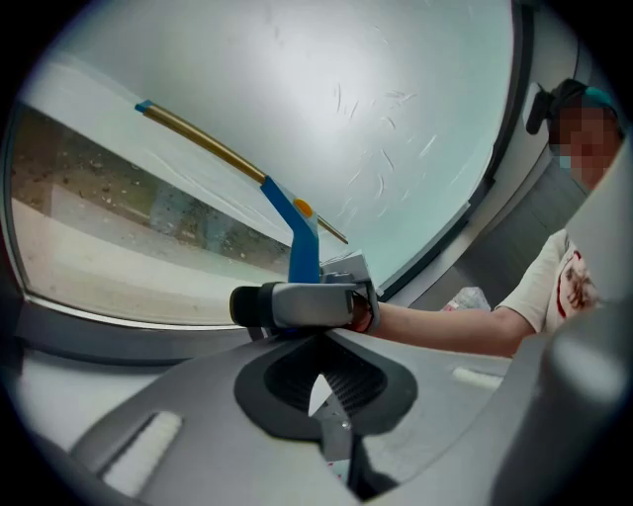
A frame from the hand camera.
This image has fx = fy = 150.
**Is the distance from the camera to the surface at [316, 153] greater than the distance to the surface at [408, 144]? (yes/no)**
no

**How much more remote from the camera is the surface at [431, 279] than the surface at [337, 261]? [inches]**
61.0

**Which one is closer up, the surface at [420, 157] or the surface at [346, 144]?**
surface at [346, 144]

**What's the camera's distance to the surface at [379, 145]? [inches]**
7.5

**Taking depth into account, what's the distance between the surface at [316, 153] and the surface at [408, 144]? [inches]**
7.7

